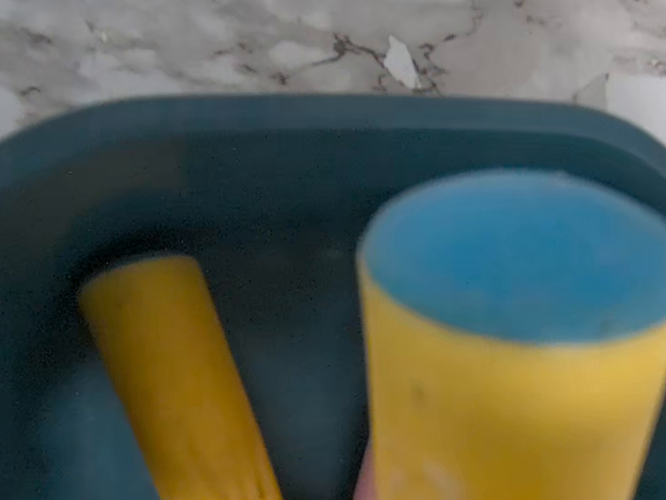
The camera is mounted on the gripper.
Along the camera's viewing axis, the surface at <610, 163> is 4.8 in out.
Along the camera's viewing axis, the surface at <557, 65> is 7.6 in out.
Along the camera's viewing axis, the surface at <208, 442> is 5.2 in out.
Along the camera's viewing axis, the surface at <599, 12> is 7.8 in out.
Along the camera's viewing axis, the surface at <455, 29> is 7.4 in out.
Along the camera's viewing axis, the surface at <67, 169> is 4.2 in out.
